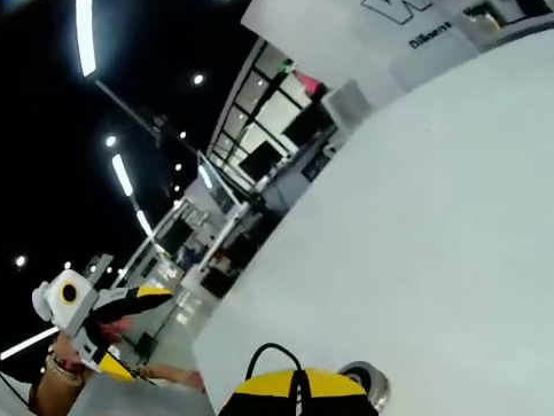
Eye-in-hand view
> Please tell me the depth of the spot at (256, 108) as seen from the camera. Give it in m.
3.78
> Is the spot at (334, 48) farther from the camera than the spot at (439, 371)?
yep
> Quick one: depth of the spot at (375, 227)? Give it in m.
0.30
